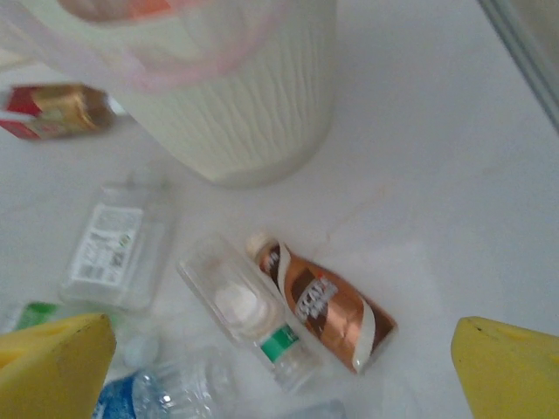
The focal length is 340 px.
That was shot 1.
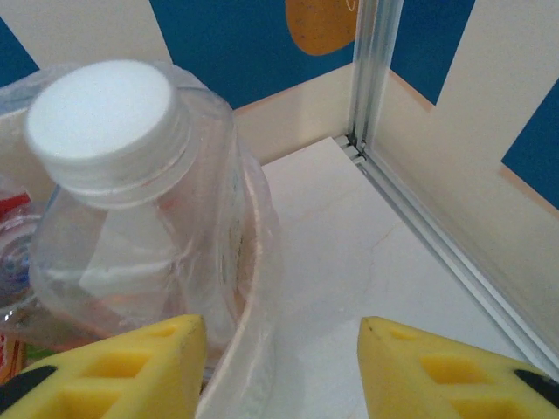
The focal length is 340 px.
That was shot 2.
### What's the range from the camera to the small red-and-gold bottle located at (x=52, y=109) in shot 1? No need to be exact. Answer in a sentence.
Its depth is about 45 centimetres.

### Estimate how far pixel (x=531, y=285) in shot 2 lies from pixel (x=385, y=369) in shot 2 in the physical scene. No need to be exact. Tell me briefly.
Around 46 centimetres, point to point.

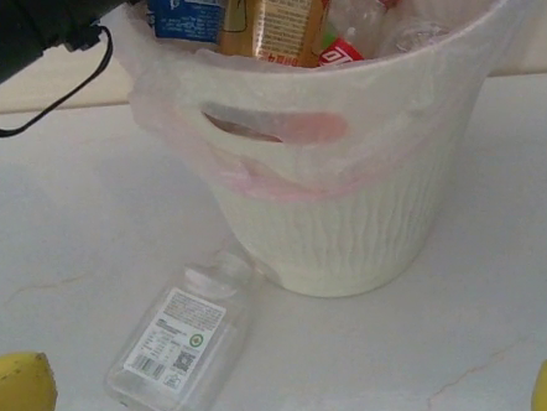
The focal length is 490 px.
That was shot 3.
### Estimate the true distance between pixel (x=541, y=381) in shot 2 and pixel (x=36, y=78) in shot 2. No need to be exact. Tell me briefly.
About 32 centimetres apart.

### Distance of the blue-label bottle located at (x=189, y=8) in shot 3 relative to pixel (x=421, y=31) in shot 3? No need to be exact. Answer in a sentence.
I get 16 centimetres.

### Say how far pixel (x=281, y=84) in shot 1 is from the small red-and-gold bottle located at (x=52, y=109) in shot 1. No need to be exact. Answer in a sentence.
It's about 35 centimetres.

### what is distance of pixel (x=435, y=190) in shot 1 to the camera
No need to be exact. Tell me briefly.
Close to 38 centimetres.

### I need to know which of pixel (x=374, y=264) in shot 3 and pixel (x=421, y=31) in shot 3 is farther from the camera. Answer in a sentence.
Pixel (x=374, y=264) in shot 3 sits farther back.

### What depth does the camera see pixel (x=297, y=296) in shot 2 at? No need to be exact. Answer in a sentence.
That's 45 centimetres.

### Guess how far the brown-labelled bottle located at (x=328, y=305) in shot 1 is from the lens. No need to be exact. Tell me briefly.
29 centimetres or so.

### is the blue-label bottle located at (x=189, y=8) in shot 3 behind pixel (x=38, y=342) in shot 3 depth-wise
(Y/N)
N

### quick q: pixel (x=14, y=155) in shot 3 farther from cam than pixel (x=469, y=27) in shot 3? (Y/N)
Y

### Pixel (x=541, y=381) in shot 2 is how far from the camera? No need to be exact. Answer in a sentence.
The camera is 6 centimetres from pixel (x=541, y=381) in shot 2.

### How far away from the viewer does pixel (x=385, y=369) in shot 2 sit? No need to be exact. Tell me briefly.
About 7 centimetres.

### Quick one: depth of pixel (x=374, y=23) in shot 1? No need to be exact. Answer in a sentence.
It's about 49 centimetres away.

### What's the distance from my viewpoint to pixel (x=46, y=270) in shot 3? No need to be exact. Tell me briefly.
Estimated at 56 centimetres.

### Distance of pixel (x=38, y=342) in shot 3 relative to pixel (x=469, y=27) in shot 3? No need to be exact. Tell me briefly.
Close to 49 centimetres.

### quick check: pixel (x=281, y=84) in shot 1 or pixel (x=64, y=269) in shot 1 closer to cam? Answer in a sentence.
The nearer one is pixel (x=281, y=84) in shot 1.

